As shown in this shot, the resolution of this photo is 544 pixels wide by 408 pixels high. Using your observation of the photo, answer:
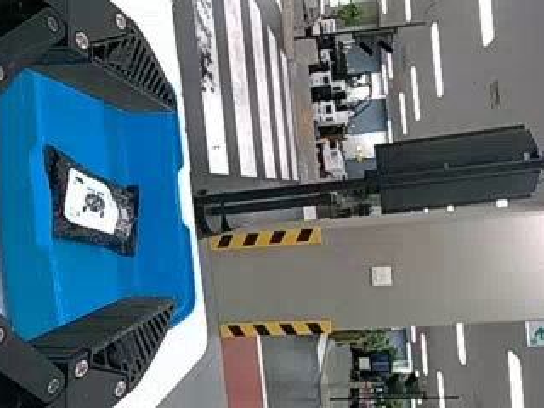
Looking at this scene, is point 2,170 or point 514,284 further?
point 514,284

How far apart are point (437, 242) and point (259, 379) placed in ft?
6.066

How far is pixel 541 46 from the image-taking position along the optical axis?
2.903 meters

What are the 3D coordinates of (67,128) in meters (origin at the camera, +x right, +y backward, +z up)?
(-0.227, -0.432, 0.085)

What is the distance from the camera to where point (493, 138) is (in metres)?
1.603

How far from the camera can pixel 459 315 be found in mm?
2273

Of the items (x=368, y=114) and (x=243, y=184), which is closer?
(x=243, y=184)

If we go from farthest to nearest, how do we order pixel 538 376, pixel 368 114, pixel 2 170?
1. pixel 368 114
2. pixel 538 376
3. pixel 2 170

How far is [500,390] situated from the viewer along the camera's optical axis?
4.422m

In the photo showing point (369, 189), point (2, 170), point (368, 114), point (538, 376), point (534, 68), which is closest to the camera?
point (2, 170)

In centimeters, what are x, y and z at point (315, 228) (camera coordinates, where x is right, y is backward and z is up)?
(30.0, -249.1, -16.7)

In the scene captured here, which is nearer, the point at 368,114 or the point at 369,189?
the point at 369,189

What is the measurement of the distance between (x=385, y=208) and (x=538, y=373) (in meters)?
3.121

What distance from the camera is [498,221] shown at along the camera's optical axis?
2196mm

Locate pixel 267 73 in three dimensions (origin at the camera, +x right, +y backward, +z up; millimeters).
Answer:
(-43, -4854, 1709)

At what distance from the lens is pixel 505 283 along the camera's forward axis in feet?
7.215

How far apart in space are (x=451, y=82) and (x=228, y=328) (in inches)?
203.79

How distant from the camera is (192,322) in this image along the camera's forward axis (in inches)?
27.50

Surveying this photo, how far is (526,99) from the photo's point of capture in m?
3.239

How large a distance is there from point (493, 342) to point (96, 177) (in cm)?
551.1

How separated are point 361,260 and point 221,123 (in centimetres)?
158.3

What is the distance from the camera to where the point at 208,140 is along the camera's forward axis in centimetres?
278.5

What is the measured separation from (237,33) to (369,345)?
7462 mm
